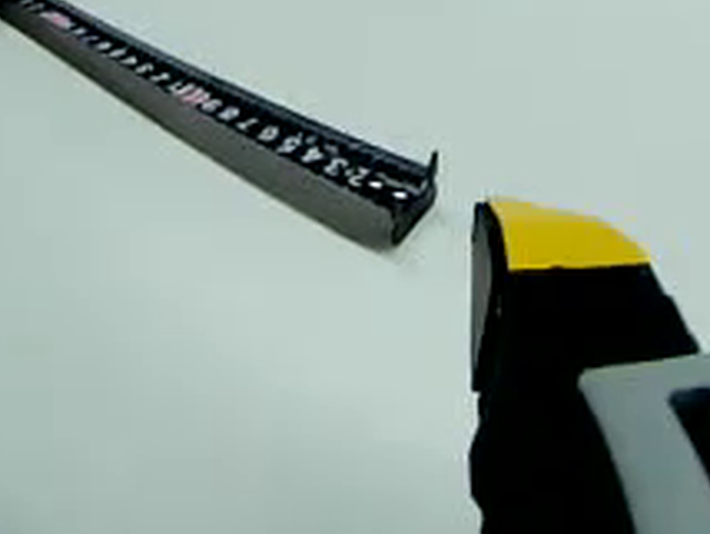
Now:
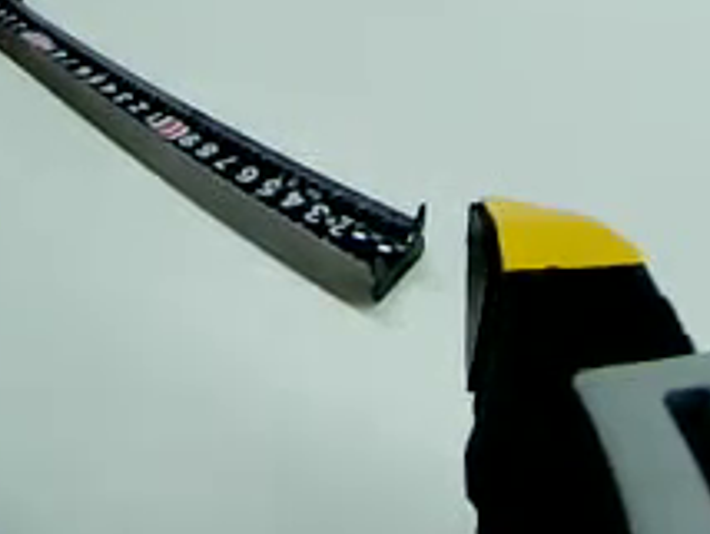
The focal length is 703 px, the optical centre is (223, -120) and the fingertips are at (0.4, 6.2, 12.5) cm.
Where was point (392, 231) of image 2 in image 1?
[408, 178]
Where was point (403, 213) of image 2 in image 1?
[416, 163]
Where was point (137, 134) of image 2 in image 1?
[160, 102]
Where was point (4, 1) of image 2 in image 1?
out of view
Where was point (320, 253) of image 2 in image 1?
[339, 203]
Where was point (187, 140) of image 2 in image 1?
[209, 105]
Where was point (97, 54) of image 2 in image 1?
[116, 30]
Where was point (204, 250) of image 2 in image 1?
[220, 215]
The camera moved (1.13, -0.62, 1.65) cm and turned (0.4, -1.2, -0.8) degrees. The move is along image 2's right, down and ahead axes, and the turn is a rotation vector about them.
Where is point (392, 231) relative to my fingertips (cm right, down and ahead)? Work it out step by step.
Same point in image 1: (408, 178)
Lens distortion: too large to triangulate
Depth by eye ≈ 18.2 cm
Right of the camera ≈ 4.9 cm
Down from the camera ≈ 10.2 cm
Offset = (right, down, depth) - fingertips = (4.9, 10.2, 18.2) - (0.4, 6.2, 12.5) = (4.5, 4.0, 5.7) cm
Is that point where the fingertips would close? no
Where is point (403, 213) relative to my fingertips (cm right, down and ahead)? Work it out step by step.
Same point in image 1: (416, 163)
Lens distortion: too large to triangulate
Depth by eye ≈ 18.6 cm
Right of the camera ≈ 5.3 cm
Down from the camera ≈ 9.8 cm
Offset = (right, down, depth) - fingertips = (5.3, 9.8, 18.6) - (0.4, 6.2, 12.5) = (4.9, 3.6, 6.1) cm
Is that point where the fingertips would close? no
